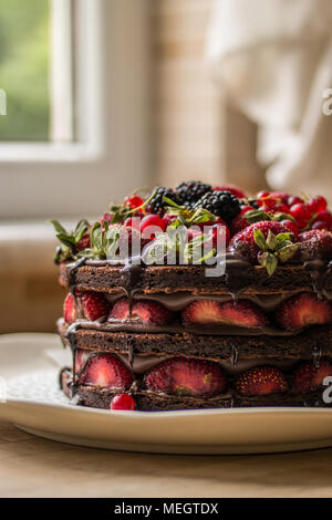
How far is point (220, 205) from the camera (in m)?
0.692
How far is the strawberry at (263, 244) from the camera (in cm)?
66.7
